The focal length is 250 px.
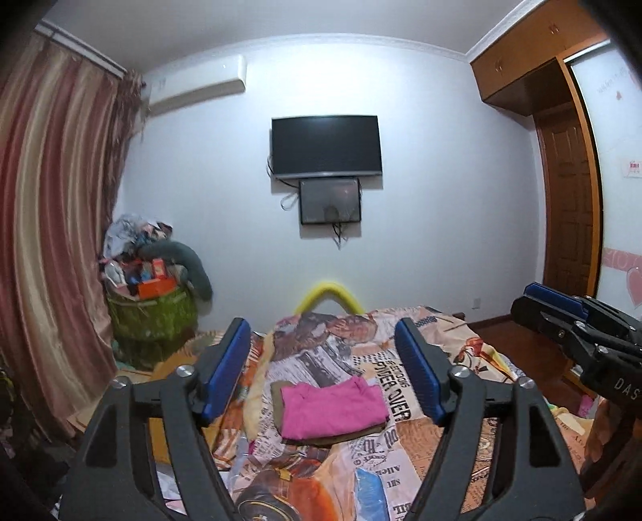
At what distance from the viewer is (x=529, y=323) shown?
0.360 ft

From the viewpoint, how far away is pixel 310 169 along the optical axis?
1511mm

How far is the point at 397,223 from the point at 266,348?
3.977ft

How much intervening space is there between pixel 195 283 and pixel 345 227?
3.622ft

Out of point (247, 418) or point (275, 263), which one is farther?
point (275, 263)

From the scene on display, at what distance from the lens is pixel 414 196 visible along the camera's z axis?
1631 mm

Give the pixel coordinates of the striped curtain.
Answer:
(52, 224)

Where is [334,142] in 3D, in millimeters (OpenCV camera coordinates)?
(80, -758, 1487)

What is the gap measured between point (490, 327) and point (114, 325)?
302.0 cm

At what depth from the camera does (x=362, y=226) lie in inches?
65.03

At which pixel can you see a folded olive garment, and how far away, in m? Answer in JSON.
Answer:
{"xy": [321, 440], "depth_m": 0.453}

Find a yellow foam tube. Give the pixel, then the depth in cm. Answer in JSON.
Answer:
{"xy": [329, 296], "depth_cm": 169.9}

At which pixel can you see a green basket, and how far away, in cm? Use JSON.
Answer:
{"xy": [152, 316], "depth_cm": 122.1}

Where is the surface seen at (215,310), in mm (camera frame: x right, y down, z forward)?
(-797, 391, 1701)

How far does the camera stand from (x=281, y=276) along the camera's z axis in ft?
5.52

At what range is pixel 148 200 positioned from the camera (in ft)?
5.11

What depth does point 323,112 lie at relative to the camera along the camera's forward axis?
4.973 feet

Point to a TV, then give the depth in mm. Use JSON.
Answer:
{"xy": [325, 146], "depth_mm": 1489}

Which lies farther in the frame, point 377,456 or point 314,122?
point 314,122

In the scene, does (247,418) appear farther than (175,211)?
No

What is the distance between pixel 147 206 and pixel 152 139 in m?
0.57

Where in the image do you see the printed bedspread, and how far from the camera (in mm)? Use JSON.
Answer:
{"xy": [384, 453], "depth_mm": 366}

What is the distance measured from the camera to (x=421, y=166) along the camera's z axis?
159.8 centimetres
